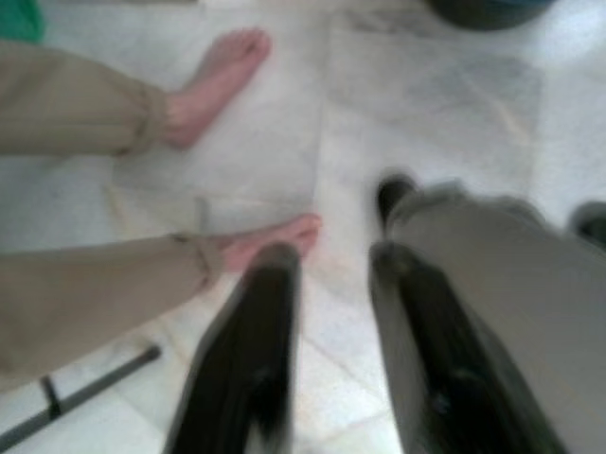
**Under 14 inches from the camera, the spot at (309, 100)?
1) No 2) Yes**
1)

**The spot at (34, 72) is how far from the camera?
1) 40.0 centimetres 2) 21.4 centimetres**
1)

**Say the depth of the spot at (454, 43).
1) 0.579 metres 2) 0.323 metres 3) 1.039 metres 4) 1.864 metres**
1)

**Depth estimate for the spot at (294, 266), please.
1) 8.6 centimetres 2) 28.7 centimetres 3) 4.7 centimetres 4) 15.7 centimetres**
1)

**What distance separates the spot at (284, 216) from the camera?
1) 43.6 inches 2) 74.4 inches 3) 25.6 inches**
3)

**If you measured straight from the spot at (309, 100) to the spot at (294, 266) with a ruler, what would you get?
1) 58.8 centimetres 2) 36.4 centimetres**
1)

